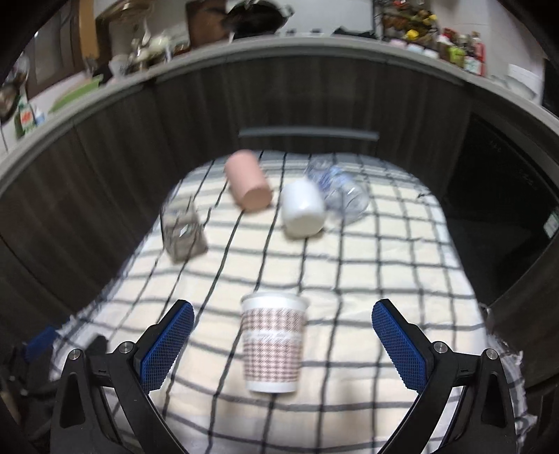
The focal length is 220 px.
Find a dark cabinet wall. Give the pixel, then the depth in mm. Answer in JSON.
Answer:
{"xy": [314, 97], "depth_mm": 685}

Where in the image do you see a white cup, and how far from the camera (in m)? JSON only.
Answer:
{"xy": [302, 207], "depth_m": 0.297}

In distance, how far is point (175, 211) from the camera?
31.1 centimetres

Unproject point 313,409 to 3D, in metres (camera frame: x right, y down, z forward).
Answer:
(0.032, 0.178, 0.171)

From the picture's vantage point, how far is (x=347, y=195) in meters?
0.313

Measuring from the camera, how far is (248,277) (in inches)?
11.49

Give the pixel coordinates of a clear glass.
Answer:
[183, 229]

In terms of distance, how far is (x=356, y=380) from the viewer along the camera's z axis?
189mm

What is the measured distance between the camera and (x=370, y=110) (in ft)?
2.242

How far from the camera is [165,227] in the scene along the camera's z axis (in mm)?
289

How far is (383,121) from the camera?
27.73 inches

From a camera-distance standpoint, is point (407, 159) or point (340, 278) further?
point (407, 159)

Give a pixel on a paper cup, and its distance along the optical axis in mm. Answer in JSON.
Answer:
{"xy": [274, 341], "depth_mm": 177}

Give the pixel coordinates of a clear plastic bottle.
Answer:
(344, 194)

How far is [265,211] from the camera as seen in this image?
0.384 metres

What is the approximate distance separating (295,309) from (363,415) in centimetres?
14.7

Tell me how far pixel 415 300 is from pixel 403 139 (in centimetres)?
78.4

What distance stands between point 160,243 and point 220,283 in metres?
0.157

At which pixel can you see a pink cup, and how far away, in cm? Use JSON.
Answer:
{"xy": [248, 184], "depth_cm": 34.8}

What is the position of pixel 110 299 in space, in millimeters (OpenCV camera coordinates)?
(-280, 97, 255)

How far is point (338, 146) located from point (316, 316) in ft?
2.565

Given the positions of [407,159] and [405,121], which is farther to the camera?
[407,159]

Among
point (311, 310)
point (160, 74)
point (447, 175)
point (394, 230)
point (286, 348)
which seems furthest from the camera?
point (447, 175)
